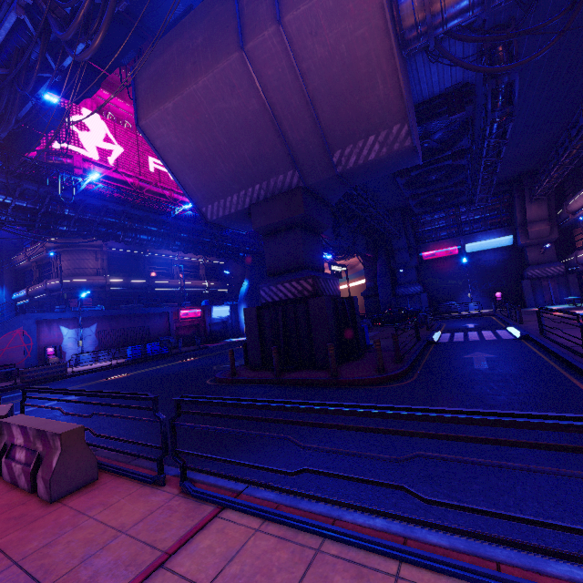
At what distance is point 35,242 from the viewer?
34.8 meters

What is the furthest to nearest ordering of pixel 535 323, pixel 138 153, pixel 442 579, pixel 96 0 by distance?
pixel 138 153 > pixel 535 323 > pixel 96 0 > pixel 442 579

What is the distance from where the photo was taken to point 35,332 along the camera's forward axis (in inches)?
893

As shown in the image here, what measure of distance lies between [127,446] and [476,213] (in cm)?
3774

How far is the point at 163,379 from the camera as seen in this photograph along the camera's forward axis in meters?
14.1

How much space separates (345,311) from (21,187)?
851 inches

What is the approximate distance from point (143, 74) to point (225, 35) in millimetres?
4567

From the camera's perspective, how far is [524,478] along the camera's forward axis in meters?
3.62

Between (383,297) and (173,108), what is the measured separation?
30128 mm

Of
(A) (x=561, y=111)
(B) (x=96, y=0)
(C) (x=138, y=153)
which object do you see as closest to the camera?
(B) (x=96, y=0)

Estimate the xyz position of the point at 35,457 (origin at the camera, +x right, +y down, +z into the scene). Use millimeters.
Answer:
(-3897, 2526, 4430)

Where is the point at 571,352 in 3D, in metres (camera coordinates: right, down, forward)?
(8.48, 1.86, 8.83)

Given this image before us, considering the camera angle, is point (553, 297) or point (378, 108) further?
point (553, 297)

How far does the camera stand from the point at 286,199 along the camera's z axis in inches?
493

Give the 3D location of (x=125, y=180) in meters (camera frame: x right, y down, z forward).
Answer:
(-19.57, -13.03, 34.31)

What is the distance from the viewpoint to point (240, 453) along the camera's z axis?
17.3 ft

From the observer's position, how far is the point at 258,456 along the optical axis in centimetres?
504

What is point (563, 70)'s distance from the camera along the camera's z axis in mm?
14695

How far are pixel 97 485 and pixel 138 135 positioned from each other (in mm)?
44527

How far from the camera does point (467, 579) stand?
2213 millimetres

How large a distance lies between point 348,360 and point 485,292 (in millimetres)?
29703

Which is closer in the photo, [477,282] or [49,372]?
[49,372]

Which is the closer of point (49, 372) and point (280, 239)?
point (280, 239)
